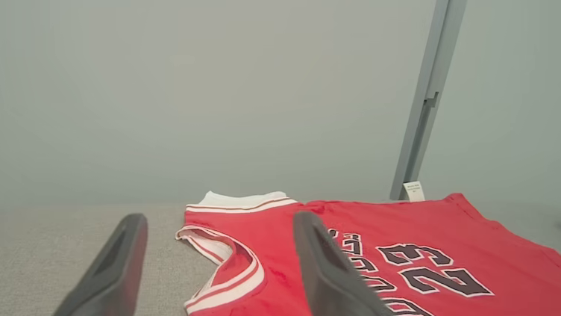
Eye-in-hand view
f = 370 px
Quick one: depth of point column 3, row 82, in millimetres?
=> 628
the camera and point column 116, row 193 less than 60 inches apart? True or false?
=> true
